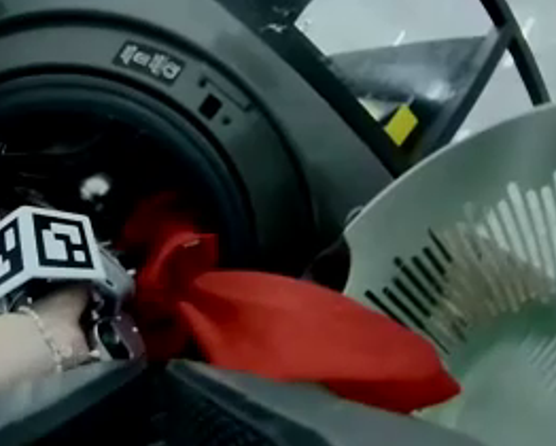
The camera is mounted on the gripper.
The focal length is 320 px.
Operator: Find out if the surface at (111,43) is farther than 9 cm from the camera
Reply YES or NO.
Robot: YES
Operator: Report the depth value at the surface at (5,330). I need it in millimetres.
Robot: Approx. 164 mm
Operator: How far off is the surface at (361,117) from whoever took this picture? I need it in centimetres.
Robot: Approx. 54.4 cm
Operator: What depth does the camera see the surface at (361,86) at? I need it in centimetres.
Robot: Approx. 92.2 cm
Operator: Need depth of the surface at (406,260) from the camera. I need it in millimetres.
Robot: Approx. 313 mm
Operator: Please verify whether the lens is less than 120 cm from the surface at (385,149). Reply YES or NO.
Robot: YES
